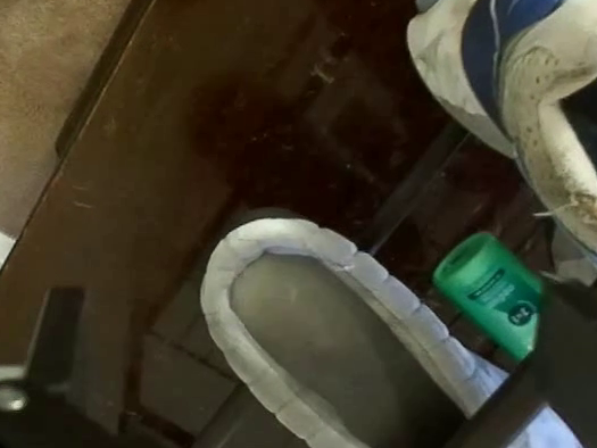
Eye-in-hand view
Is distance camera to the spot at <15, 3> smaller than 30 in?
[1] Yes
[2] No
[2] No
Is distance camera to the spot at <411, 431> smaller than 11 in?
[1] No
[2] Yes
[1] No
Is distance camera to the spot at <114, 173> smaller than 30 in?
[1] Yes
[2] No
[1] Yes
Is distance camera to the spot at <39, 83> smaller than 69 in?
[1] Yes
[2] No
[1] Yes
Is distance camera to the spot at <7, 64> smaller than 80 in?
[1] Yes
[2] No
[1] Yes
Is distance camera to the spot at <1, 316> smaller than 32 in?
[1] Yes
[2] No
[1] Yes
